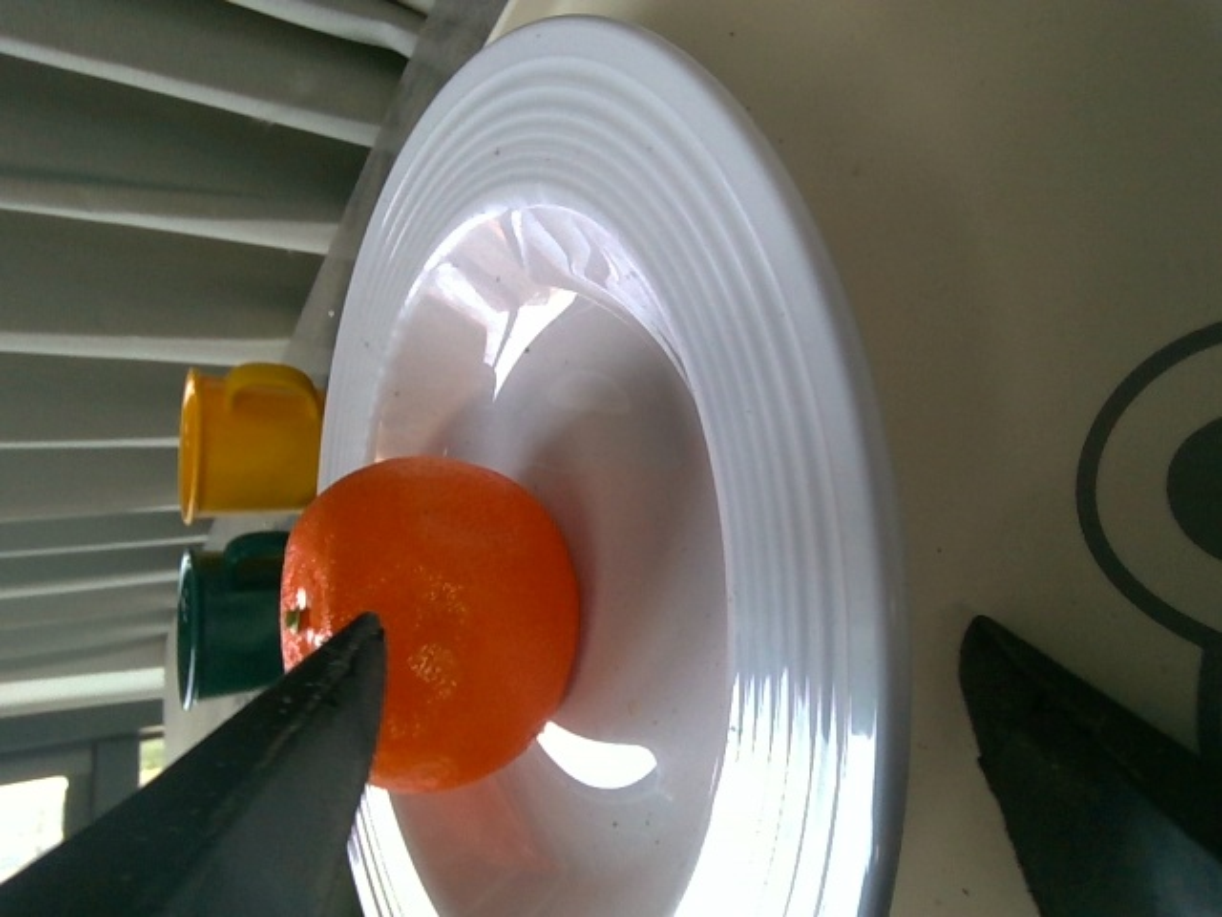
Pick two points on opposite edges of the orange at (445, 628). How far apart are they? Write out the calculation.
Actual size ≈ 6.6 cm
Edge pixels: (338, 482), (529, 742)
Size in the image = √((529 − 338)² + (742 − 482)²) = 323 px
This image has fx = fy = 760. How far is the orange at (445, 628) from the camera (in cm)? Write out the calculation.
Distance = focal length × actual size / size in the image = 760 × 6.6 / 323 = 15.5 cm
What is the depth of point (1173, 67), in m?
0.077
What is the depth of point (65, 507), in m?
0.634
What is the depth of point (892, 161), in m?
0.104
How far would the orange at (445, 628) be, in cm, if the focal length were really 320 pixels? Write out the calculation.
Distance = focal length × actual size / size in the image = 320 × 6.6 / 323 = 6.5 cm
